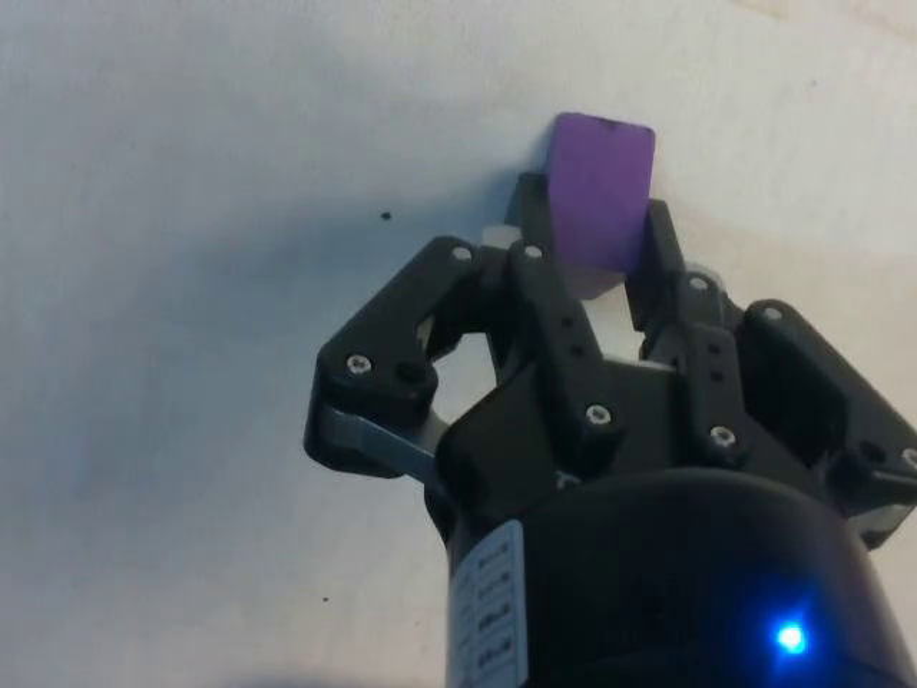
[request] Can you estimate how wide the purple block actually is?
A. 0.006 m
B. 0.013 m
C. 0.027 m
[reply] C. 0.027 m
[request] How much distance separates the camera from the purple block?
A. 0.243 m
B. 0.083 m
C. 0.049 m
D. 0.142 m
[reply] A. 0.243 m
